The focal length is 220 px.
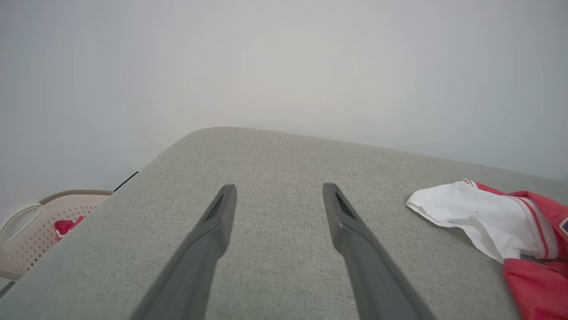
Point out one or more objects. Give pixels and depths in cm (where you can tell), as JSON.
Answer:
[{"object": "pale basket", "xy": [27, 222]}, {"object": "red shirt", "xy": [479, 217], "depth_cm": 24.2}, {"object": "red cloth", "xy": [66, 226]}]

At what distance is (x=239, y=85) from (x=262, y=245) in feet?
1.439

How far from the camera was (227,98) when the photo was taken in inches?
22.92

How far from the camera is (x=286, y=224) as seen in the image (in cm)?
24.0

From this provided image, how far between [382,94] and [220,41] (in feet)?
1.309

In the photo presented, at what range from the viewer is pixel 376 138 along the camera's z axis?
0.572 m

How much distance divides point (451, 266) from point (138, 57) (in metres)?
0.731

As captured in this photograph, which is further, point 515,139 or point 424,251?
point 515,139

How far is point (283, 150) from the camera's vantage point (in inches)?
14.53

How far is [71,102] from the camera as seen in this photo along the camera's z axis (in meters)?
0.576

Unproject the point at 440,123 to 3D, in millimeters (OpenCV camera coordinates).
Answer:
(393, -76, 528)

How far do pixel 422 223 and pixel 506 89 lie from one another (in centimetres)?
47.2

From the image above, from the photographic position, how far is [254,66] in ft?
1.712

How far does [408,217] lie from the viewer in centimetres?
24.7

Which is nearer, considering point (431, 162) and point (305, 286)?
point (305, 286)

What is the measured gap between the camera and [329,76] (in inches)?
19.95

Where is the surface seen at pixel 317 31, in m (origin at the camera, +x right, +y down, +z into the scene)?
(0.076, -0.260, 0.459)
